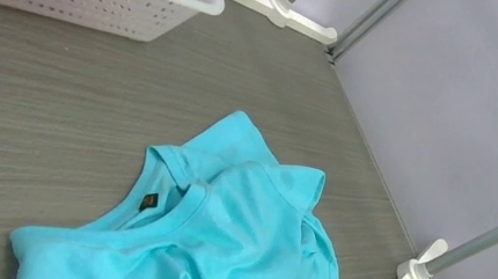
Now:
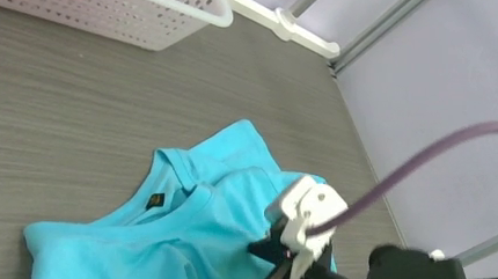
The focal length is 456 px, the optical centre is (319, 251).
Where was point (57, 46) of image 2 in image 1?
[41, 40]
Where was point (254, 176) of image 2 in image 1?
[251, 171]
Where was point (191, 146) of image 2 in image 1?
[184, 141]
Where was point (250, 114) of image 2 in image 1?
[245, 104]
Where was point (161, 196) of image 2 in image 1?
[155, 196]
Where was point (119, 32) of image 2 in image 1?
[106, 24]
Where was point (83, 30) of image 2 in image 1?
[69, 22]
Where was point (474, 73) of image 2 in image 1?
[476, 57]
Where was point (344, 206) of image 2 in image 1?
moved
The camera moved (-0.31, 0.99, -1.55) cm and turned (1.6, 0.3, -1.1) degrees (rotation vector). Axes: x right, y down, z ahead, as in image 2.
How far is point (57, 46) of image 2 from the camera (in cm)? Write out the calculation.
Match in image 1: (41, 40)
Lens distortion: small
Corrected for the turn = (41, 40) rotated by (-1.6, -0.3, 1.1) degrees = (45, 49)
Shift in x = 45 - 57 = -12 px
Pixels from centre = 45 - 319 = -274 px
Depth = (focal length × move right - pixels from centre × move ahead) / shift = (456 × (-0.31) - (-274) × (-1.55)) / (-12) = (-141.36 - 424.7) / (-12) = -566.06 / (-12) = 47.2 cm
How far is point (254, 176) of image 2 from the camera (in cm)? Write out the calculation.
Match in image 1: (251, 171)
Lens distortion: small
Corrected for the turn = (251, 171) rotated by (-1.6, -0.3, 1.1) degrees = (250, 183)
Shift in y = 183 - 176 = 7 px, too small to triangulate
Estimated depth ≈ 55.6 cm
